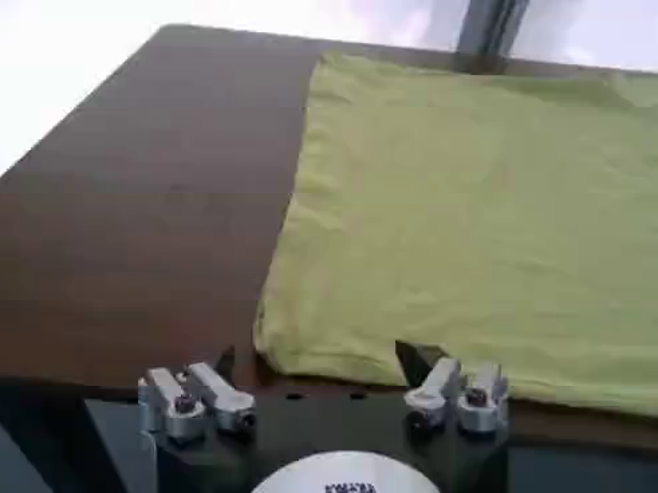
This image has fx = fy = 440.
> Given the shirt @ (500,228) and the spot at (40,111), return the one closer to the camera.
the shirt @ (500,228)
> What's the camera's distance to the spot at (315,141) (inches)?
approx. 17.9 inches
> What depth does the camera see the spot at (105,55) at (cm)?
approx. 81.1 centimeters
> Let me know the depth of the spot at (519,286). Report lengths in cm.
approx. 32.5 centimeters
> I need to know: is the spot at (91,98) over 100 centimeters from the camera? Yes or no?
no
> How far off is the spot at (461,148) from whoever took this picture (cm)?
approx. 47.5 centimeters
